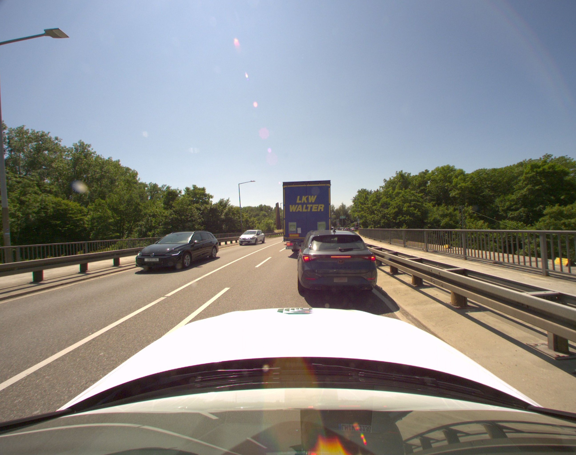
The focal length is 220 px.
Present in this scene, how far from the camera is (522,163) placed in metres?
55.0

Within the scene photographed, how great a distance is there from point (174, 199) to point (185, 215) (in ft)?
18.3

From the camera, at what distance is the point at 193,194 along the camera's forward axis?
3466 cm

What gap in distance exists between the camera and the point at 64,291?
5.60 metres

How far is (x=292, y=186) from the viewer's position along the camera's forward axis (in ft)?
38.5

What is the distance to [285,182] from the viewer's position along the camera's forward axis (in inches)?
464

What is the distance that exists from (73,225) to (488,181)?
8811 centimetres

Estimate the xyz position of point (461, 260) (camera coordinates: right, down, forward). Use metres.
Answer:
(5.47, 1.10, 6.94)

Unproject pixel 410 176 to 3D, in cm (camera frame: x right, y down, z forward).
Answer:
(3580, -1474, 6512)

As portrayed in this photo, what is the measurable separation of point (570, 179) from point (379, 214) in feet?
145

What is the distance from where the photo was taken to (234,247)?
19.1 meters

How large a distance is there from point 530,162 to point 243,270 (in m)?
82.9

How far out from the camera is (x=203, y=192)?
1401 inches

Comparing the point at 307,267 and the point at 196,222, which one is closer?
the point at 307,267

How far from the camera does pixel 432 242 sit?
898 centimetres

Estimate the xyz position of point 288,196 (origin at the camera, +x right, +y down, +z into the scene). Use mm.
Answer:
(-211, -1577, 11801)

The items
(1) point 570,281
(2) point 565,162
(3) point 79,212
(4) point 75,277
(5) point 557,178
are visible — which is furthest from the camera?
(2) point 565,162

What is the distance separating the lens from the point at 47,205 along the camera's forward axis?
108 feet

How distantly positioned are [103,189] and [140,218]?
13081 millimetres

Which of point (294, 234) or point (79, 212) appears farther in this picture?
point (79, 212)

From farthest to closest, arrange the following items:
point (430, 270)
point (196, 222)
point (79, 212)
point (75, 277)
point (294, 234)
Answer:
1. point (79, 212)
2. point (196, 222)
3. point (294, 234)
4. point (75, 277)
5. point (430, 270)

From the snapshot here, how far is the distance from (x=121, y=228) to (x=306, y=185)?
40353 mm

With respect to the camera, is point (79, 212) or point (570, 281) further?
point (79, 212)
